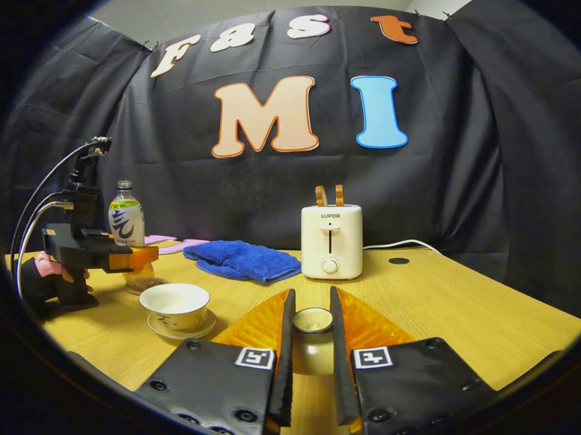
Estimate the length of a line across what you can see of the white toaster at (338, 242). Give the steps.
Actual size ≈ 13.2 cm
Opposite edges: (301, 242), (362, 242)
Apparent size = 362 − 301 = 61 px
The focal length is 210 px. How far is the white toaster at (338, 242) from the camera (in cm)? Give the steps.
Depth = focal length × actual size ÷ apparent size = 210 × 13.2 ÷ 61 = 45.4 cm
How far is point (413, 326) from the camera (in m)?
0.227
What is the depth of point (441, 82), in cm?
61.4
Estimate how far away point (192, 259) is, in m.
0.556
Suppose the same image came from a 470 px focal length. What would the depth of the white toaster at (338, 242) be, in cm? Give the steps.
Depth = focal length × actual size ÷ apparent size = 470 × 13.2 ÷ 61 = 101.7 cm
